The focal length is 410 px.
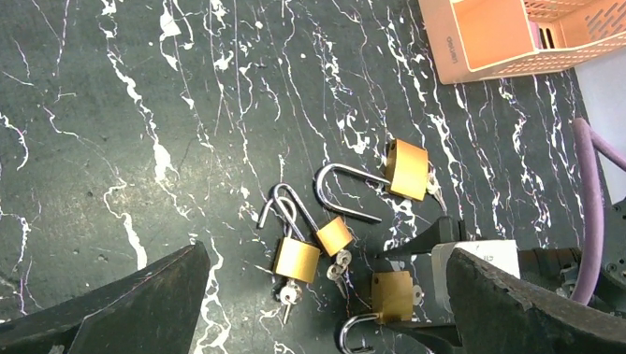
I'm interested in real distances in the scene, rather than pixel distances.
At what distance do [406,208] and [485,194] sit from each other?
0.141 metres

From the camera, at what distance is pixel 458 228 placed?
1.061 feet

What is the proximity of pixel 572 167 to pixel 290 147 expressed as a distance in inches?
20.41

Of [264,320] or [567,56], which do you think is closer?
[264,320]

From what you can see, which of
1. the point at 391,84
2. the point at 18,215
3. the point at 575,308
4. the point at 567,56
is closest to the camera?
the point at 575,308

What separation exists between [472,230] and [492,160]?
0.108 m

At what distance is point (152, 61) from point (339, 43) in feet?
0.614

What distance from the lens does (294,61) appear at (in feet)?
1.265

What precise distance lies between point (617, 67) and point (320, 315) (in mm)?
676

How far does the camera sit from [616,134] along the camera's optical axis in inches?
27.26

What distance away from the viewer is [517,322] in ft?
0.287

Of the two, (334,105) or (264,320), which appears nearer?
(264,320)

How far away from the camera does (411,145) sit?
1.408ft

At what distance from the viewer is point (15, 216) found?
0.255 meters

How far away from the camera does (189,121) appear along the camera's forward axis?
323mm

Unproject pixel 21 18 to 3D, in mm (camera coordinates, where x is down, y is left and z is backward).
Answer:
(-104, 191, -277)

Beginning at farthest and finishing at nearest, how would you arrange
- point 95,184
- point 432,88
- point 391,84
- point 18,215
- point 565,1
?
point 565,1 > point 432,88 > point 391,84 > point 95,184 > point 18,215

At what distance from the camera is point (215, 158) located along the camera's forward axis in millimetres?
329

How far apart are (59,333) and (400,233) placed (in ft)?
1.238

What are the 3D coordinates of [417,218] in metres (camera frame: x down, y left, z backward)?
(0.045, -0.115, -0.436)

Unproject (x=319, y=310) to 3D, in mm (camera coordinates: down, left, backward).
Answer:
(119, -6, -354)

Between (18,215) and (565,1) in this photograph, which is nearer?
(18,215)

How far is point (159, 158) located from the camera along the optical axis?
0.307 meters
